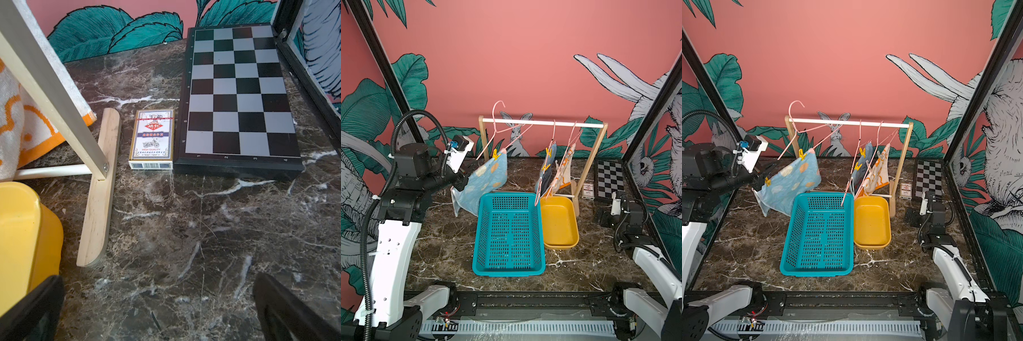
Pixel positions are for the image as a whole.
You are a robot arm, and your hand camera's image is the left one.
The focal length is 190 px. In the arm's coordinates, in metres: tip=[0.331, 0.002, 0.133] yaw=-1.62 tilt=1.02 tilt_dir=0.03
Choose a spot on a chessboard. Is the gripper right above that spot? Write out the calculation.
Chessboard: at (239, 88)
Going straight down, the gripper lands at: (170, 293)
Error right in the picture ≈ 0.108 m
Error up in the picture ≈ 0.234 m
Picture right, in the arm's axes = (cos(yaw), sin(yaw)) = (cos(-1.62), sin(-1.62)) = (-0.049, -0.999)
Picture up, in the arm's axes = (-sin(yaw), cos(yaw)) = (0.999, -0.049)
Move = error right * picture right + error up * picture up = 0.108 * (-0.049, -0.999) + 0.234 * (0.999, -0.049) = (0.228, -0.119) m
New position = tip + move = (0.331, 0.002) + (0.228, -0.119) = (0.559, -0.117) m
Distance to move = sqrt(0.228^2 + (-0.119)^2) = 0.257 m
Lined up (within 0.02 m)? 0.257 >= 0.02, so no
